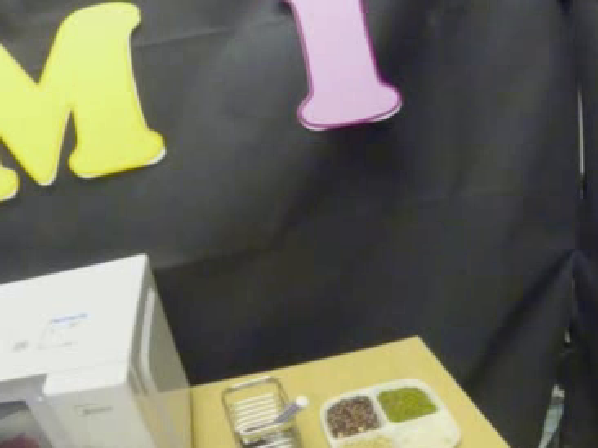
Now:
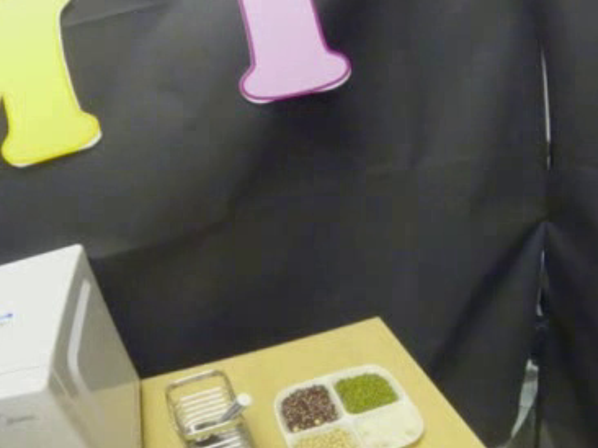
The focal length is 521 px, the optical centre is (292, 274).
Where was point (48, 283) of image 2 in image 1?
[119, 288]
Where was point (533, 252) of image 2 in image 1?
[564, 280]
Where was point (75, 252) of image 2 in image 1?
[141, 261]
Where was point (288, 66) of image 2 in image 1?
[343, 96]
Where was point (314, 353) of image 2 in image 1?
[359, 367]
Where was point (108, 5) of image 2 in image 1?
[175, 29]
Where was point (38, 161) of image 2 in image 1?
[104, 173]
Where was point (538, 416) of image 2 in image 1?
[561, 441]
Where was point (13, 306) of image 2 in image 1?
[86, 307]
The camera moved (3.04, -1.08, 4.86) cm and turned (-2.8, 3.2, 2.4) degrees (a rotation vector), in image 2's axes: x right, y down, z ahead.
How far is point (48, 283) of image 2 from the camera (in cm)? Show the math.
Same point in image 1: (119, 288)
Lens distortion: too large to triangulate
Depth ≈ 53.2 cm
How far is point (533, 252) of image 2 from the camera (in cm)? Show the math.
Same point in image 1: (564, 280)
Lens distortion: too large to triangulate
Depth ≈ 92.2 cm
